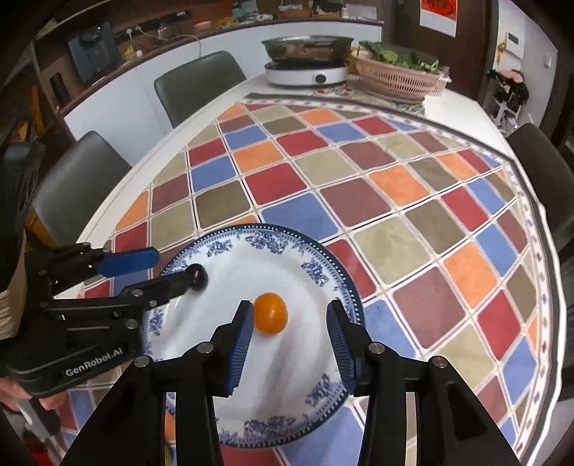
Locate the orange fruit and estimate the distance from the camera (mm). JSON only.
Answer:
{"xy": [271, 313], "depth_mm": 174}

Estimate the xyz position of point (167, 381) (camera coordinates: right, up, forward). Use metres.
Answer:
(-0.046, -0.051, 0.063)

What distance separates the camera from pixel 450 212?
23.8cm

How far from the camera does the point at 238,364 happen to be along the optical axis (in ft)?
0.270

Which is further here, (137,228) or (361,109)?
(361,109)

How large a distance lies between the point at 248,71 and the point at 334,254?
1.613 m

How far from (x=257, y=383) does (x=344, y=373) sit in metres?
0.117

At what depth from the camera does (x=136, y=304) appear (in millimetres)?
100

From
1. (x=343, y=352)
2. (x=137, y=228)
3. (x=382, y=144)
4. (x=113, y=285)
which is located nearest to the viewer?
(x=343, y=352)

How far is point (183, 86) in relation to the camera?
21.37 inches

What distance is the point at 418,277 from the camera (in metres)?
0.199

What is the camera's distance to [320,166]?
0.974 ft

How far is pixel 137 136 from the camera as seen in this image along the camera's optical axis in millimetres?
728

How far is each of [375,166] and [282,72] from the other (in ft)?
1.337

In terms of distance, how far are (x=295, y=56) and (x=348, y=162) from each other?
39.9cm

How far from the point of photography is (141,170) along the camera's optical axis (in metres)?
0.366

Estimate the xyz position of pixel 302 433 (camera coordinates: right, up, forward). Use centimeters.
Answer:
(1.0, -14.5, 12.7)

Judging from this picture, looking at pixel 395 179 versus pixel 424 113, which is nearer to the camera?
pixel 395 179

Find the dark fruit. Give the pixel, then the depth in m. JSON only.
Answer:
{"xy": [199, 275], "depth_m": 0.202}
